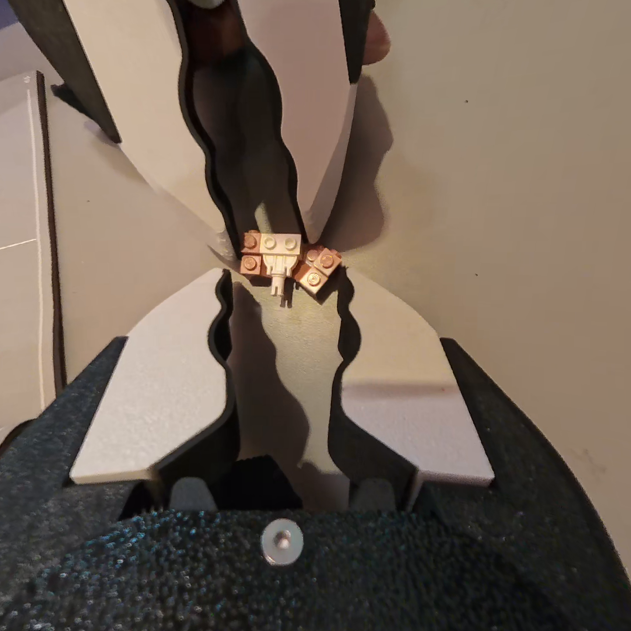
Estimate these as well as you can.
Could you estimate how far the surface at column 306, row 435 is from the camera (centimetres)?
14.2 centimetres

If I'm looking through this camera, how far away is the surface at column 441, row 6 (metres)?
0.158 metres

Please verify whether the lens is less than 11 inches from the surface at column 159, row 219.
Yes

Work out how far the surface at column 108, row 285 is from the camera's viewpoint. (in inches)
6.1 inches

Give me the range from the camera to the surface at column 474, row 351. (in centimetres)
14.1 centimetres

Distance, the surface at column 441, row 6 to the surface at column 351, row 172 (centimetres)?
8.7 centimetres

